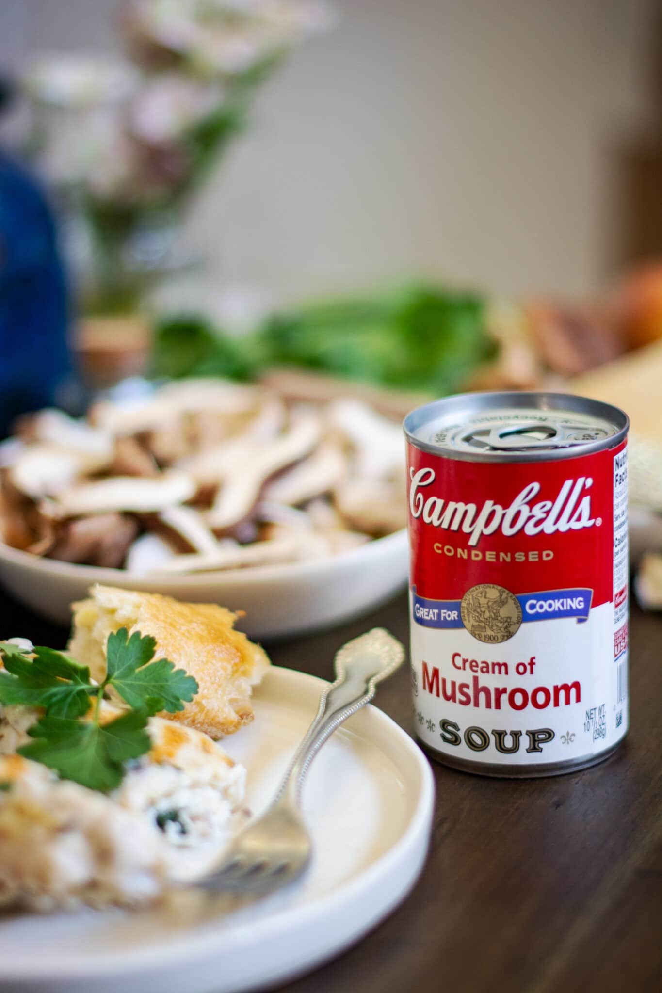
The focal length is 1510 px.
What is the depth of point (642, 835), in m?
0.438
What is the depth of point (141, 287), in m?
1.027
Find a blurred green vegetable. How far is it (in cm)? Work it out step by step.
Position in the image: (345, 341)
Edges: (157, 349), (487, 335)
Span in pixels = √((487 - 157)² + (349 - 335)²) = 330 px
Actual span ≈ 20.0 cm
Distance from the camera = focal length · actual span / span in pixels = 1510 · 20.0 / 330 = 91.5 cm
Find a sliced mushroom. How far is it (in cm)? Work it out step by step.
Position in the image: (174, 405)
Edges: (92, 421), (257, 389)
Span in pixels = √((257 - 92)² + (421 - 389)²) = 168 px
Actual span ≈ 7.9 cm
Distance from the camera = focal length · actual span / span in pixels = 1510 · 7.9 / 168 = 71.0 cm
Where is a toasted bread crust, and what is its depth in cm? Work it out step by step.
Position in the image: (181, 647)
Edges: (81, 601), (250, 690)
Span in pixels = √((250 - 81)² + (690 - 601)²) = 191 px
Actual span ≈ 6.1 cm
Distance from the camera = focal length · actual span / span in pixels = 1510 · 6.1 / 191 = 48.2 cm
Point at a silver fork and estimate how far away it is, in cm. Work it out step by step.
Position in the image: (283, 816)
Edges: (241, 890), (382, 628)
Span in pixels = √((382 - 241)² + (890 - 628)²) = 298 px
Actual span ≈ 8.3 cm
Distance from the camera = focal length · actual span / span in pixels = 1510 · 8.3 / 298 = 42.1 cm
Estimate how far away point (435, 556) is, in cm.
45.4
